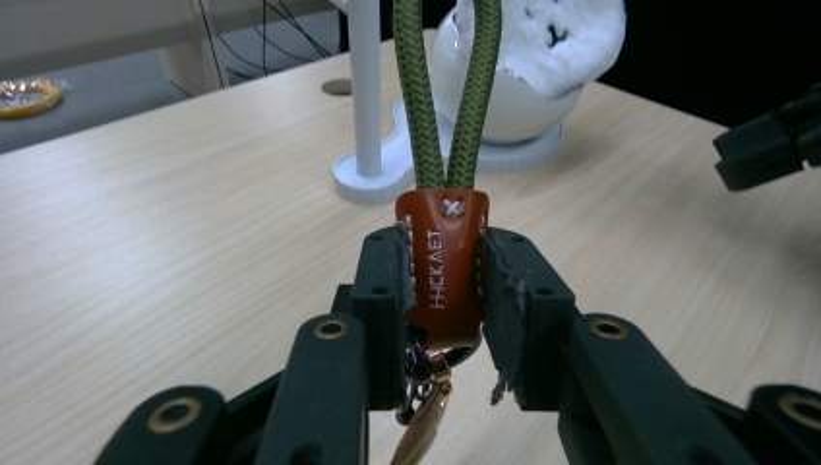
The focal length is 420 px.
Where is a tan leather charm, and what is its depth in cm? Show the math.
Location: (442, 214)
Edges: (442, 188), (442, 347)
Size in the image = 347 − 188 = 159 px
True size ≈ 3.4 cm
Depth = focal length × true size / size in the image = 420 × 3.4 / 159 = 9.0 cm
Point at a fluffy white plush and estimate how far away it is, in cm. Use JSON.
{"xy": [562, 33], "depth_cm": 33.5}
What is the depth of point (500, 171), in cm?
36.7
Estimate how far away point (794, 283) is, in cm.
29.0
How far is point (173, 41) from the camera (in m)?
1.419
